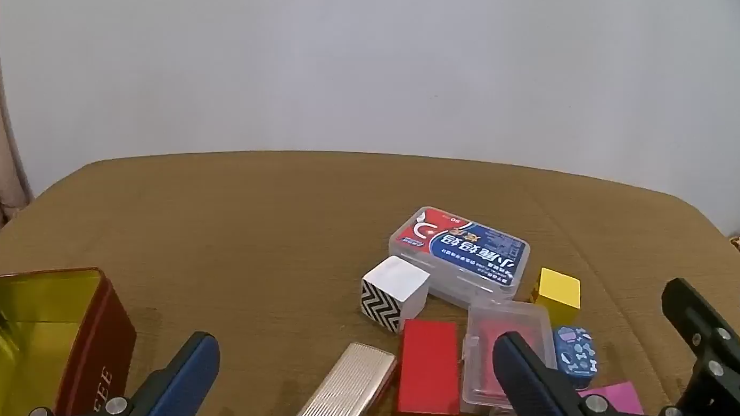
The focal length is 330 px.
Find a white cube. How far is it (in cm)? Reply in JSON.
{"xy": [395, 287], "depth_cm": 16.0}
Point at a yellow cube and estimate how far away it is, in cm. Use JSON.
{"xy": [558, 292], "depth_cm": 15.5}
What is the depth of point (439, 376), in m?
0.131
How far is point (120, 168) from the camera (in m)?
0.342
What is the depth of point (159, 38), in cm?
30.2
